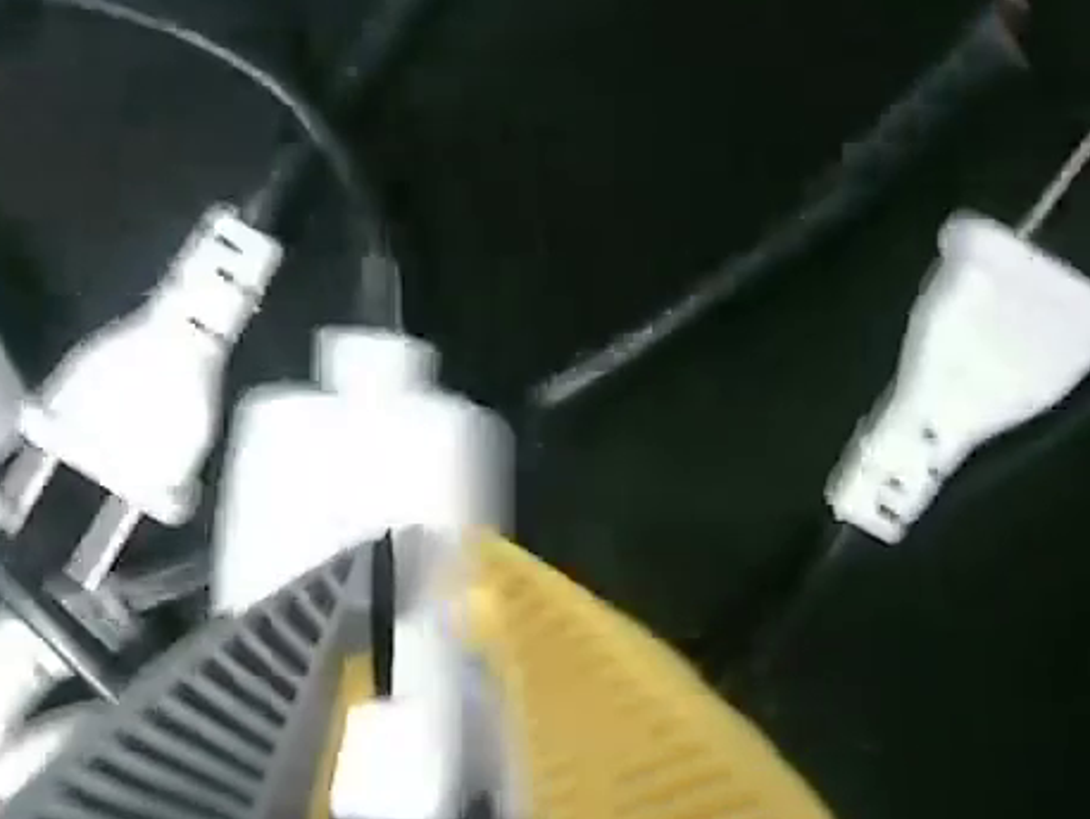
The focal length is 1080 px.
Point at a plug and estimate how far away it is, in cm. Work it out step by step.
Location: (1010, 327)
Edges: (929, 276), (1040, 413)
Size in pixels = sqrt((1040 - 929)**2 + (413 - 276)**2) = 176 px
Actual size ~ 2.0 cm
Depth = focal length * actual size / size in pixels = 1080 * 2.0 / 176 = 12.3 cm
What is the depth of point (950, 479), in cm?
14.1
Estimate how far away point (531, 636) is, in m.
0.108
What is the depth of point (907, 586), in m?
0.144
